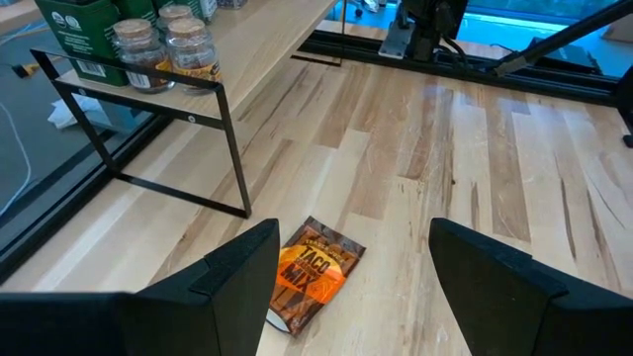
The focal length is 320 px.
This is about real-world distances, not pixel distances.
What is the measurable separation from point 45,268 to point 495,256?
43.8 centimetres

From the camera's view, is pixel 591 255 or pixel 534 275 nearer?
pixel 534 275

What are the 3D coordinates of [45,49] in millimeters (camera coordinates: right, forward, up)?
(-263, 304, 126)

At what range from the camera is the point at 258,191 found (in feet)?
1.401

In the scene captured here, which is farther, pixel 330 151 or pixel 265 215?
pixel 330 151

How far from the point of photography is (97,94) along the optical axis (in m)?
0.319

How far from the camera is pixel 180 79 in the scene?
274 millimetres

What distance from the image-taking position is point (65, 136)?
5.403 feet

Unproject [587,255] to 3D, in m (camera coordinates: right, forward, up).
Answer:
(0.314, 0.371, -0.088)

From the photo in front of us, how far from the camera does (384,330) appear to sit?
30.9cm

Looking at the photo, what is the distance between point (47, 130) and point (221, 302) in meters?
2.172

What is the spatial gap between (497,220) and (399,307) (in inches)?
7.17

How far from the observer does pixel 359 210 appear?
40.9cm

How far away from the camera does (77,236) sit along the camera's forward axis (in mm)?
371

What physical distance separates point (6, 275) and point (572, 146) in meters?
0.772

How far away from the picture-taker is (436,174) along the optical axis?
1.498ft

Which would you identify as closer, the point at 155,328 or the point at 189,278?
the point at 155,328
